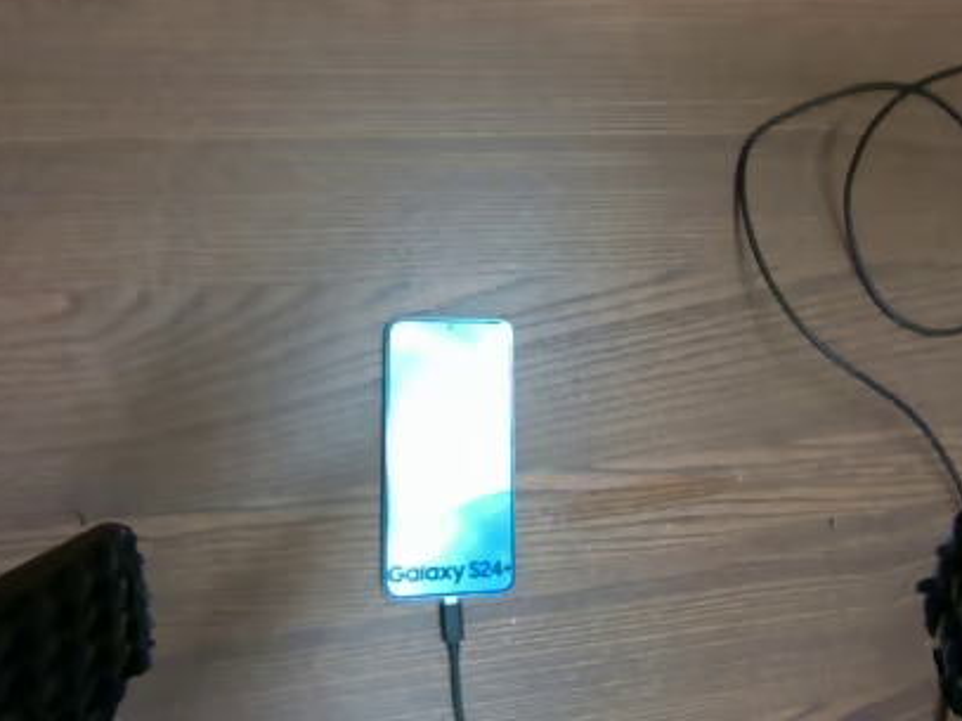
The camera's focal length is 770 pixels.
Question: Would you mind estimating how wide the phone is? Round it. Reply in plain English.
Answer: The physical width of the phone comes out to 7 cm.

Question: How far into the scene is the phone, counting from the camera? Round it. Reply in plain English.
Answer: The range from the camera to the phone is 46 cm.

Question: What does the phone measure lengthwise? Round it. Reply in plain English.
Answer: In real life, the phone is about 16 cm long.

